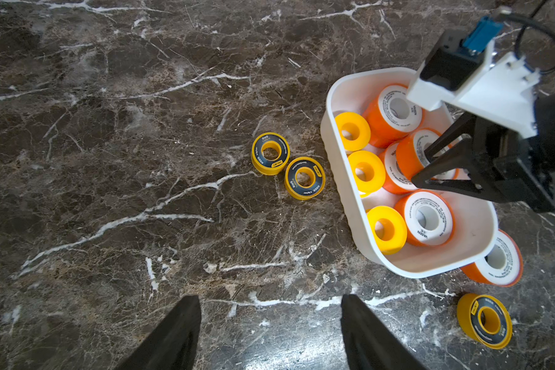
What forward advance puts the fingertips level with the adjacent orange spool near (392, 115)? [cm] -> Approximately 23.4 centimeters.
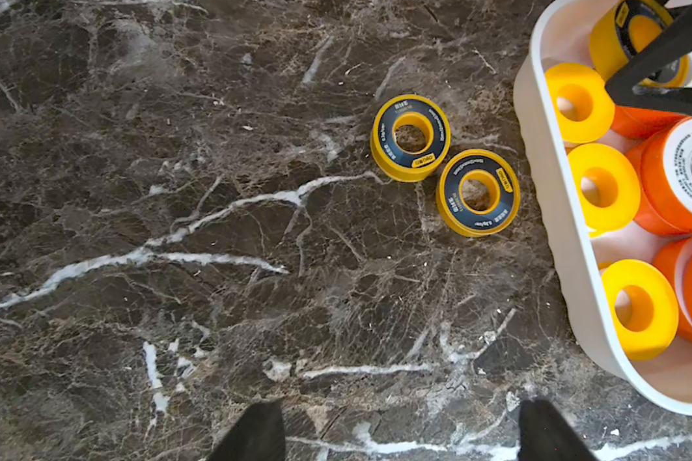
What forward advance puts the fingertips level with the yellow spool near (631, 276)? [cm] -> Approximately 16.4 centimeters.
